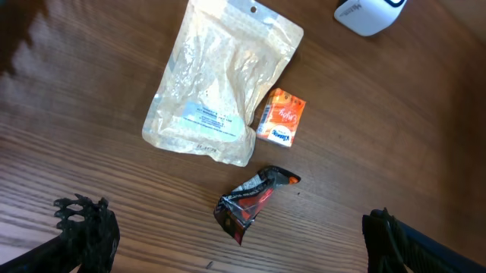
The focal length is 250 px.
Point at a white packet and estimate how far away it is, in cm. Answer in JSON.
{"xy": [237, 42], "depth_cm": 32.4}
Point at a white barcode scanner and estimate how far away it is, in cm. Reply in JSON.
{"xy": [367, 15], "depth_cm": 38.8}
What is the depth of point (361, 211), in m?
0.46
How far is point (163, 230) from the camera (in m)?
0.33
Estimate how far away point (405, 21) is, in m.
0.48
